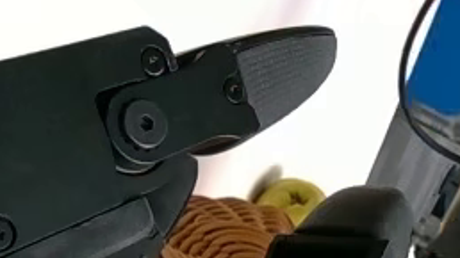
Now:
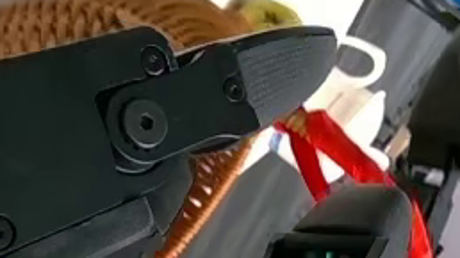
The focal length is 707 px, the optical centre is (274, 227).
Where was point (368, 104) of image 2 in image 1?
out of view
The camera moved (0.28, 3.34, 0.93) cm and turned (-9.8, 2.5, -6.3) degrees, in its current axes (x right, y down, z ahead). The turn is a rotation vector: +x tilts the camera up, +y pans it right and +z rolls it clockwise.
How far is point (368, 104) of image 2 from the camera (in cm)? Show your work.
In image 1: out of view, so can't triangulate
Depth by eye ≈ 46.9 cm
